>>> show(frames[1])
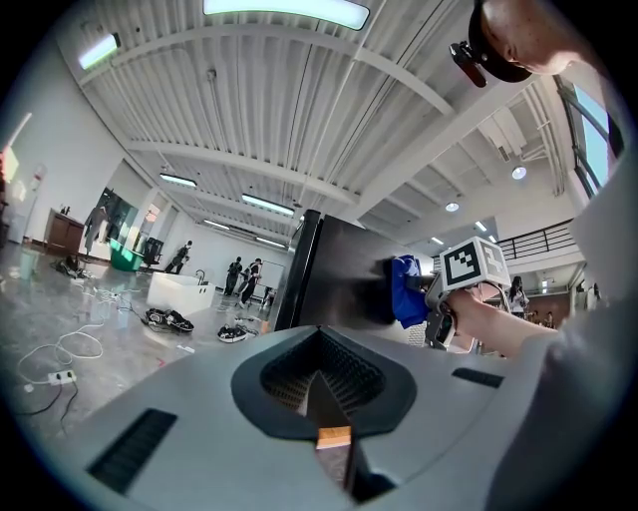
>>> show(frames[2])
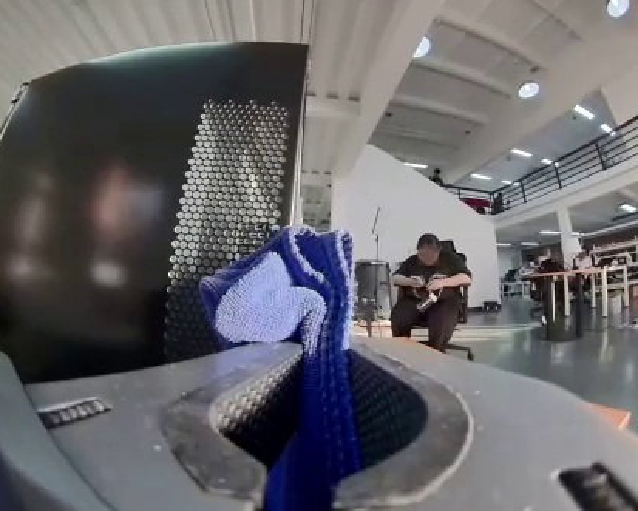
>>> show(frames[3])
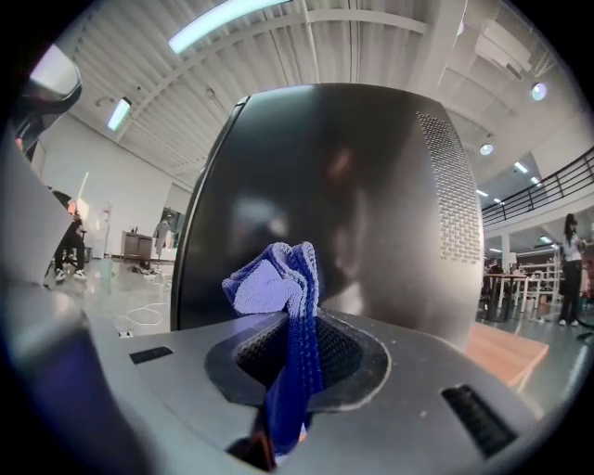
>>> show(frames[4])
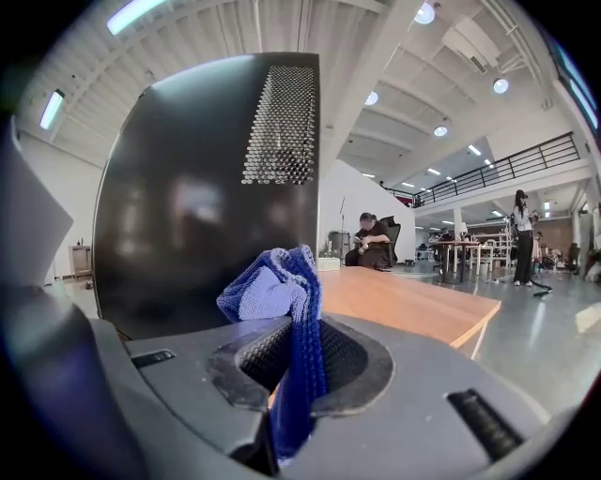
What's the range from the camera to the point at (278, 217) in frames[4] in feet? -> Depth: 0.4 feet.
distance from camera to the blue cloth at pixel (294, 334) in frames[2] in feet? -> 0.3 feet from the camera.
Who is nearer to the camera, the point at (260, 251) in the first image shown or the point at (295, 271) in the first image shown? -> The point at (295, 271) in the first image shown is in front.
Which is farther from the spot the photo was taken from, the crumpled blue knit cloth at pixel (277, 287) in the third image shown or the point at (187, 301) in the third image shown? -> The point at (187, 301) in the third image shown, by depth.
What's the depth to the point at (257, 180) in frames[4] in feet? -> 0.4 feet or so.
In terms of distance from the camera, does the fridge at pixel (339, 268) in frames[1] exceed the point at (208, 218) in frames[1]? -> nope
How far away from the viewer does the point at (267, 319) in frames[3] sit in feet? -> Depth: 0.3 feet.
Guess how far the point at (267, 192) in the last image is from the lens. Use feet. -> Depth: 0.4 feet.
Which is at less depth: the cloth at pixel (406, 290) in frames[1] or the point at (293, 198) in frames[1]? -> It's the cloth at pixel (406, 290) in frames[1].
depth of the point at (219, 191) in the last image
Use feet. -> Roughly 0.4 feet.
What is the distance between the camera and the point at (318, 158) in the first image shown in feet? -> It's about 6.8 feet away.
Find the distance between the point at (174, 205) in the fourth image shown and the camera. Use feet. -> Looks like 0.4 feet.
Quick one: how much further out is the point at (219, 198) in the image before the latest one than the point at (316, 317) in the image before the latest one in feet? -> It's 0.2 feet deeper.
